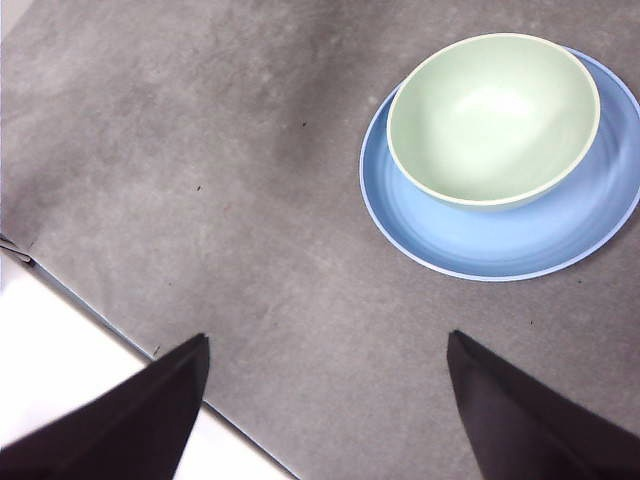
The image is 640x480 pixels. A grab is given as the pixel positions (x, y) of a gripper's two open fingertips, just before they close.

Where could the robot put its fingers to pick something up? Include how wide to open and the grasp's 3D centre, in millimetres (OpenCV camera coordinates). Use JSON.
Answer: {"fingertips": [[523, 123], [588, 57]], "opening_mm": 70, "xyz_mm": [167, -109, 332]}

